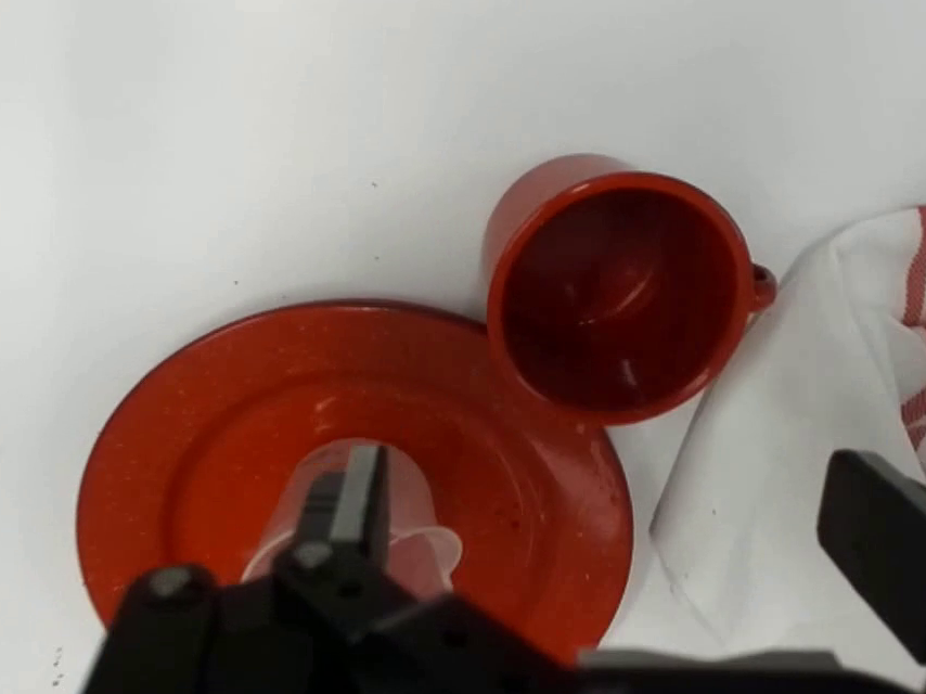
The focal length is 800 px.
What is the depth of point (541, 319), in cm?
34.1
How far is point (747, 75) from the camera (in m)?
0.32
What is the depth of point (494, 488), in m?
0.37
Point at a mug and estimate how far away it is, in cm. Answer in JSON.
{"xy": [627, 297], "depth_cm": 33.5}
